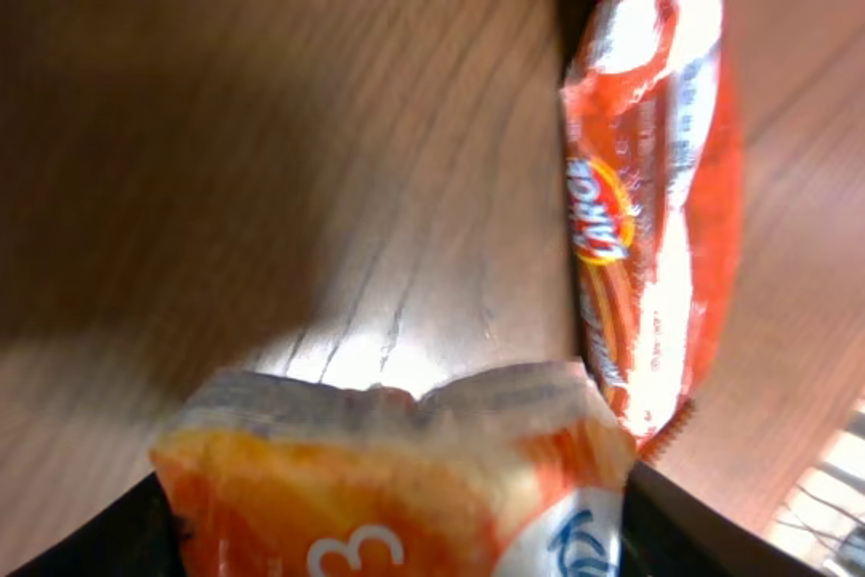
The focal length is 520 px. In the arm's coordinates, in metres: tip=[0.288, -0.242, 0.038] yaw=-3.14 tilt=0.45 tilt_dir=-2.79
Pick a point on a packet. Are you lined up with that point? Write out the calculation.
Packet: pixel (329, 481)
Spot straight below the gripper: (306, 371)
Error right in the image ≈ -0.017 m (measured in the arm's xy plane; from this camera angle, the point appears right of the landing spot)
Error up in the image ≈ 0.019 m (measured in the arm's xy plane; from this camera angle, the point appears below the landing spot)
Image right, in the arm's axes = (cos(yaw), sin(yaw)) = (cos(-3.14), sin(-3.14)) = (-1.000, -0.002)
Image up, in the arm's axes = (-sin(yaw), cos(yaw)) = (0.002, -1.000)
Move = error right × image right + error up × image up = -0.017 × (-1.000, -0.002) + 0.019 × (0.002, -1.000) = (0.017, -0.019) m
New position = tip + move = (0.288, -0.242) + (0.017, -0.019) = (0.305, -0.261) m
Length of the move = √(0.017² + (-0.019)²) = 0.025 m
Lined up (within 0.02 m)? 0.025 ≥ 0.02, so no
